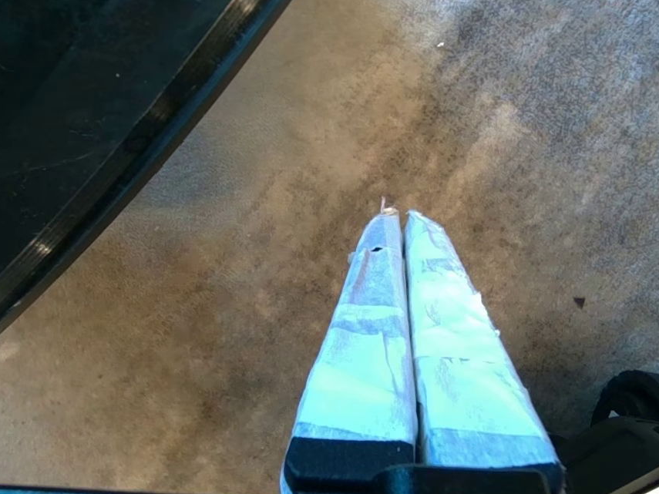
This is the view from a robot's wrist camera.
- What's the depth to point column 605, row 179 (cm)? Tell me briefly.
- Measured from the camera, point column 605, row 179 is 53.4 cm away.
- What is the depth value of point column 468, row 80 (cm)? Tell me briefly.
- Measured from the camera, point column 468, row 80 is 52.6 cm away.
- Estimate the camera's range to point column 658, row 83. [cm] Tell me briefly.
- From the lens, point column 658, row 83 is about 52.1 cm away.
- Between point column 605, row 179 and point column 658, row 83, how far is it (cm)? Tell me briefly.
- The Euclidean distance from point column 658, row 83 to point column 605, row 179 measures 11.6 cm.
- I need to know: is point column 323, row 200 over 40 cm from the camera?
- Yes
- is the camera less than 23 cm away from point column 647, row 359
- No
